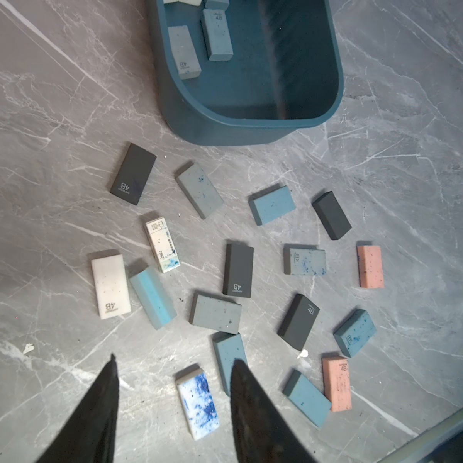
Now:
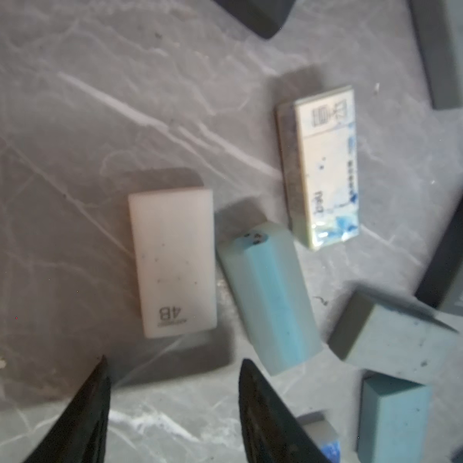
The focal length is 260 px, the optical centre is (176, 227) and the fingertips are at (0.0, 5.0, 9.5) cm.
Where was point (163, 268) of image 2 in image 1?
[106, 286]
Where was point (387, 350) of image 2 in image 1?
[210, 316]
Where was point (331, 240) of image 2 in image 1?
[170, 268]
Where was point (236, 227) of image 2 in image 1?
[136, 270]
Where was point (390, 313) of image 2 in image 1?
[205, 298]
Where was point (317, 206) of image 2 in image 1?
[161, 255]
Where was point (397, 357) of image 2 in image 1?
[216, 319]
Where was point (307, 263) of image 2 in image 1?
[169, 282]
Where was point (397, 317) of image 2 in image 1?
[209, 299]
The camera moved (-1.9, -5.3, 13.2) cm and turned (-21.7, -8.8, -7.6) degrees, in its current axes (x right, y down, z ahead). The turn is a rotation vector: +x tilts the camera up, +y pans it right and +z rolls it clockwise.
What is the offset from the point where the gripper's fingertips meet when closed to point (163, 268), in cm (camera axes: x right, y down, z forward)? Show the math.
Match in image 1: (106, 286)
Lens distortion: small
With the camera's turn undone = (106, 286) rotated by (21.7, 8.8, 7.6) degrees = (148, 179)
Parallax in y = 179 − 268 = -89 px
Pixels from centre = 179 − 227 = -48 px
Depth = (focal length × move down − pixels from centre × move ahead) / parallax = (260 × (-5.3) − (-48) × 13.2) / (-89) = (-1378 − (-633.6)) / (-89) = -744.4 / (-89) = 8.4 cm
Right of the camera = (x − centre x) × depth / focal length = (163 − 176) × 8.4 / 260 = -0.4 cm
Down from the camera = (y − centre y) × depth / focal length = (268 − 227) × 8.4 / 260 = 1.3 cm
From the fingertips = (right, down, depth) − fingertips = (-0.4, 1.3, 8.4) − (0.0, 5.0, 9.5) = (-0.4, -3.7, -1.1) cm
If I closed now, would that point be between the fingertips? no
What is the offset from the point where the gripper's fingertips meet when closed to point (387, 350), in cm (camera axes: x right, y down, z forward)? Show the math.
Match in image 1: (210, 316)
Lens distortion: small
With the camera's turn undone = (210, 316) rotated by (21.7, 8.8, 7.6) degrees = (243, 222)
Parallax in x = 243 − 387 = -144 px
Pixels from centre = 243 − 176 = 67 px
Depth = (focal length × move right − pixels from centre × move ahead) / parallax = (260 × (-1.9) − 67 × 13.2) / (-144) = (-494 − 884.4) / (-144) = -1378.4 / (-144) = 9.6 cm
Right of the camera ≈ 7.8 cm
Down from the camera ≈ 4.3 cm
From the fingertips = (right, down, depth) − fingertips = (7.8, 4.3, 9.6) − (0.0, 5.0, 9.5) = (7.8, -0.7, 0.1) cm
If I closed now, would that point be between the fingertips? no
